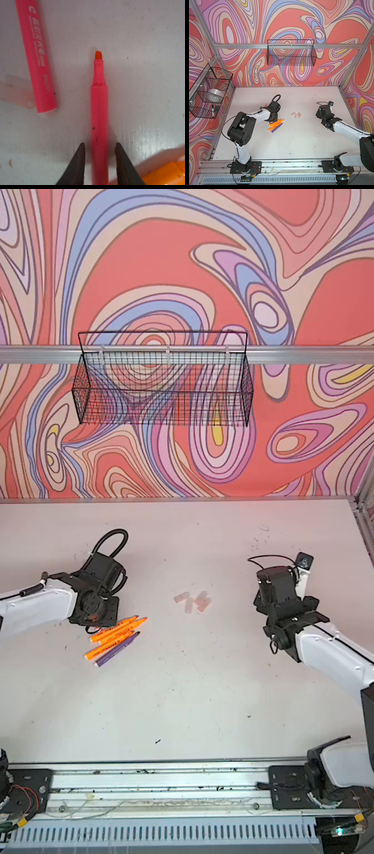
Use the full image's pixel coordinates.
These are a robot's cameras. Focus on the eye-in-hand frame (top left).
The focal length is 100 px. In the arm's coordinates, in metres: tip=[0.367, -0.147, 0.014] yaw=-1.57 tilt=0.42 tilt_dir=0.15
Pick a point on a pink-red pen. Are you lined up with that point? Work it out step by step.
Pink-red pen: at (99, 104)
Where the gripper would land: (99, 150)
Error right in the image ≈ 0.001 m
Error up in the image ≈ 0.041 m
Image right, in the arm's axes = (cos(yaw), sin(yaw)) = (cos(-1.57), sin(-1.57)) = (0.001, -1.000)
Image up, in the arm's axes = (-sin(yaw), cos(yaw)) = (1.000, 0.001)
Move = error right · image right + error up · image up = 0.001 · (0.001, -1.000) + 0.041 · (1.000, 0.001) = (0.041, -0.001) m
New position = tip + move = (0.367, -0.147) + (0.041, -0.001) = (0.408, -0.148) m
Length of the move = √(0.041² + (-0.001)²) = 0.041 m
Lined up (within 0.02 m)? 0.041 ≥ 0.02, so no
